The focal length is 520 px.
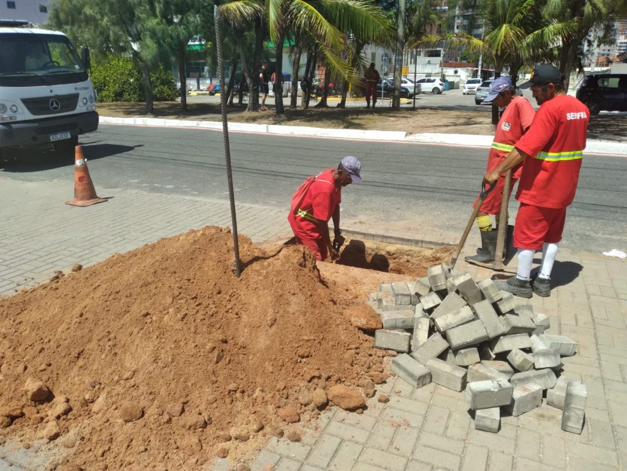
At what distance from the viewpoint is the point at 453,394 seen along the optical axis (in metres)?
3.45

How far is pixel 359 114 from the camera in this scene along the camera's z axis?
1883 cm

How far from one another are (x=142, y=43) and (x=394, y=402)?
1860 centimetres

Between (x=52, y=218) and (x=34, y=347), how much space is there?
14.4ft

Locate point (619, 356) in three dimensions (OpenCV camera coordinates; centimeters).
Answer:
(225, 89, 385)

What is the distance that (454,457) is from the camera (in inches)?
115

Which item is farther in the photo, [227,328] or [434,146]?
[434,146]

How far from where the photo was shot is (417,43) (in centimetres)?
1705

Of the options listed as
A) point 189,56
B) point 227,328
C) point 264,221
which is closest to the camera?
point 227,328

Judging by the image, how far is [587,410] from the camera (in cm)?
327

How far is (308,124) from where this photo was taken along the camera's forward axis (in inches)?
672

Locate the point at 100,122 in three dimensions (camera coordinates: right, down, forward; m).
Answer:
(-8.09, -4.27, 19.88)

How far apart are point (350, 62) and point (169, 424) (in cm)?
1425

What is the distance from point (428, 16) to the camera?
888 inches

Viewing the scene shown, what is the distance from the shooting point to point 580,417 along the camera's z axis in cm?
305

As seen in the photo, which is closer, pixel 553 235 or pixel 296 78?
pixel 553 235

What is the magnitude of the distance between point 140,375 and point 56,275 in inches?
93.9

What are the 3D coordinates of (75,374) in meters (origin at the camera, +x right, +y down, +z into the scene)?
(-1.58, 0.92, 3.47)

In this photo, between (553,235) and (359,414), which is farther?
(553,235)

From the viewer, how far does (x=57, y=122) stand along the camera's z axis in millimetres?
11258

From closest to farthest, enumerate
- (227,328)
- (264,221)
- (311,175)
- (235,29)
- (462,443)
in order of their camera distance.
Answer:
(462,443), (227,328), (264,221), (311,175), (235,29)

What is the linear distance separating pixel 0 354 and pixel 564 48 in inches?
673

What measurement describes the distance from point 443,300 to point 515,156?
156 cm
